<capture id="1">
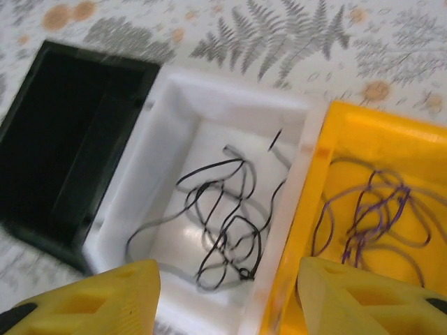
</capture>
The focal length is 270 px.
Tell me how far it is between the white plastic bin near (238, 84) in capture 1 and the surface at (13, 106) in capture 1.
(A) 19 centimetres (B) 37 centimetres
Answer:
A
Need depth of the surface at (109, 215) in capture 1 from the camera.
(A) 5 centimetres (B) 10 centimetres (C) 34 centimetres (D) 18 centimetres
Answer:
D
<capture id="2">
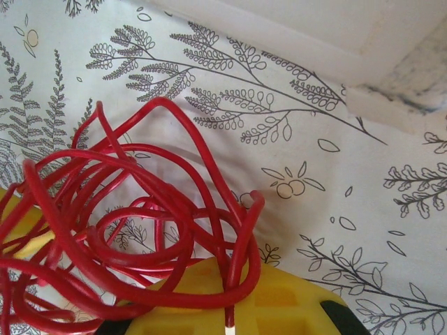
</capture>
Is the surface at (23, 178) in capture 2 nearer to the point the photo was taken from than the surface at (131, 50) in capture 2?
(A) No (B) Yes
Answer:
A
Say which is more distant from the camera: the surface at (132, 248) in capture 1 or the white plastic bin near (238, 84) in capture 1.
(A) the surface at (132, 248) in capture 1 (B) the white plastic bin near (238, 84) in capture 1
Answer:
A
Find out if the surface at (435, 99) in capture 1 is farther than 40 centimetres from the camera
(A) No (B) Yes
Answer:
A
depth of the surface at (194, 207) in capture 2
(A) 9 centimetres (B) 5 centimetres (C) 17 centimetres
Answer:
A
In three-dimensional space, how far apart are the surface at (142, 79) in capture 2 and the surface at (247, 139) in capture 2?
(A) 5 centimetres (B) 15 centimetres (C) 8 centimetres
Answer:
A
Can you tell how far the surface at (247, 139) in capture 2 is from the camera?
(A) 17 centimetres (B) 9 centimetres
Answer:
B
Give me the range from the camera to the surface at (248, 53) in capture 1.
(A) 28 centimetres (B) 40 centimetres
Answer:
A
